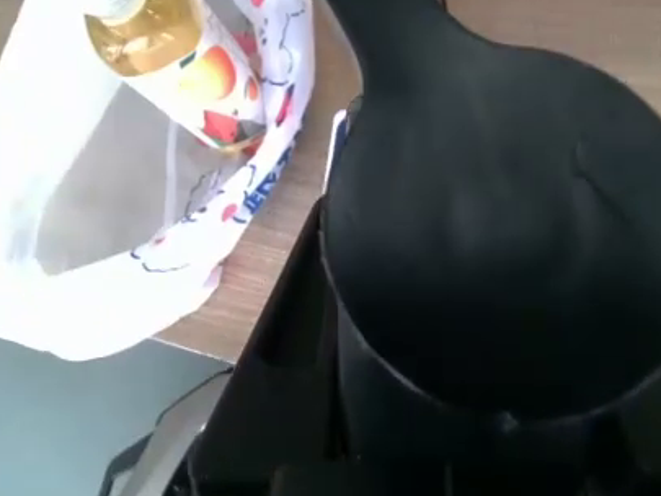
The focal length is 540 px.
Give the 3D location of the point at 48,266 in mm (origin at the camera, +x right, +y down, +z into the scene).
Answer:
(-218, 14, 440)

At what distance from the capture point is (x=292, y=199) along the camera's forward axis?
1.327 ft

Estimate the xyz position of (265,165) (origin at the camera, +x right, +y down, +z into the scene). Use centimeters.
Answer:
(-4.2, -5.5, 35.5)

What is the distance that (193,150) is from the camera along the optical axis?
1.446ft

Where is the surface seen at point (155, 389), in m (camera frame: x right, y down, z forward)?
(-0.378, 0.308, 1.224)

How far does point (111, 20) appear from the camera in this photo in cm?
29.1

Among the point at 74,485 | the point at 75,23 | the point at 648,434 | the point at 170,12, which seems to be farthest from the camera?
the point at 74,485

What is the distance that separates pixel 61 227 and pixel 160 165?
91 millimetres

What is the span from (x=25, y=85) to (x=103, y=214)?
111 millimetres

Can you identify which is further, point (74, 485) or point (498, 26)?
point (74, 485)

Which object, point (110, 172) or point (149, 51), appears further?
point (110, 172)

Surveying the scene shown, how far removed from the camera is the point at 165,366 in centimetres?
123.3

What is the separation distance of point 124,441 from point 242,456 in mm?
1282

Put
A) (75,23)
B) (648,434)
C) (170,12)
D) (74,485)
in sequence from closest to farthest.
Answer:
(648,434) < (170,12) < (75,23) < (74,485)

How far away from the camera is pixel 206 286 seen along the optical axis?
397 millimetres

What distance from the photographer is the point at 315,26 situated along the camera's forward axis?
43.2 cm

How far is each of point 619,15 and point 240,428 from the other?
411 mm

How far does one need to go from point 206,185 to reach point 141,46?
0.140m

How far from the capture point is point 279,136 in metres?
0.357

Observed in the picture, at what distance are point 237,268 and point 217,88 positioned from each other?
130 millimetres

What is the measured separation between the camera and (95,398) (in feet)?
4.154

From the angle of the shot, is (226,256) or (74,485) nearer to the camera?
(226,256)

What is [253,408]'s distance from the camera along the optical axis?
7.9 centimetres
